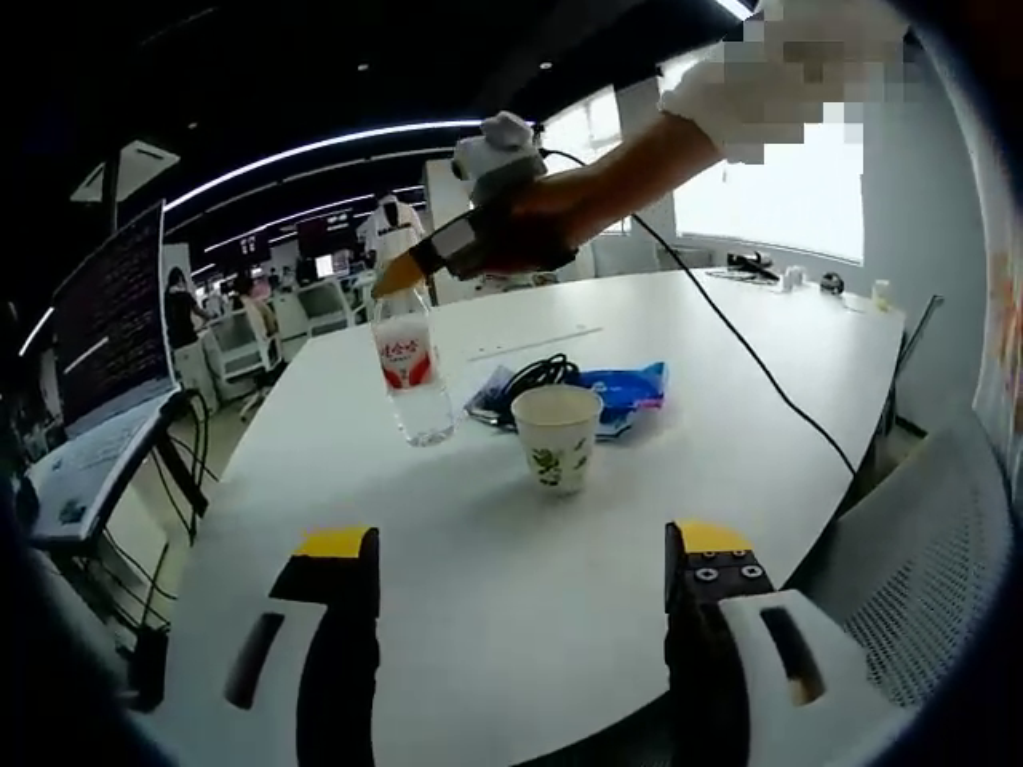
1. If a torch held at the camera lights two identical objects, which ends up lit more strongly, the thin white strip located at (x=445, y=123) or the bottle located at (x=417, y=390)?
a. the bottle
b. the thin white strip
a
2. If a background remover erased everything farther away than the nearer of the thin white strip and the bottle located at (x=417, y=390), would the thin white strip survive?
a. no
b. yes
a
